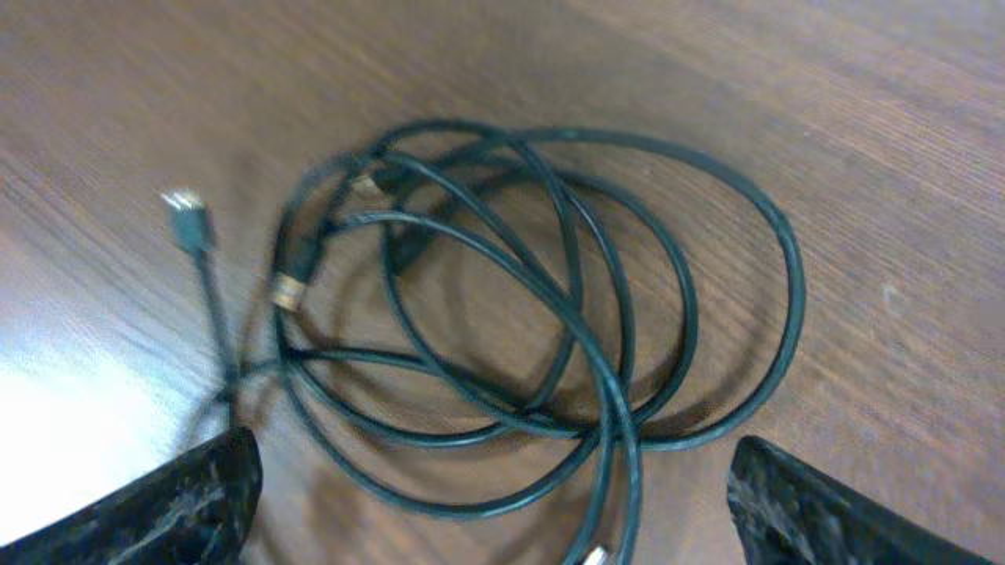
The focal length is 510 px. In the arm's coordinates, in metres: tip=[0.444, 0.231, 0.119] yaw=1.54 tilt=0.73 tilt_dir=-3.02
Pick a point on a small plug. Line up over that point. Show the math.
Small plug: pixel (190, 218)
Going straight down, the gripper lands at: (537, 450)
Error right in the image ~ -0.151 m
Error up in the image ~ 0.095 m
Image right, in the arm's axes = (cos(yaw), sin(yaw)) = (cos(1.54), sin(1.54)) = (0.031, 1.000)
Image up, in the arm's axes = (-sin(yaw), cos(yaw)) = (-1.000, 0.031)
Move = error right * image right + error up * image up = -0.151 * (0.031, 1.000) + 0.095 * (-1.000, 0.031) = (-0.100, -0.148) m
Target = tip + move = (0.444, 0.231) + (-0.100, -0.148) = (0.344, 0.083) m
Distance to move = sqrt((-0.100)**2 + (-0.148)**2) = 0.179 m
Lined up before moving (within 0.02 m)? 0.179 >= 0.02, so no
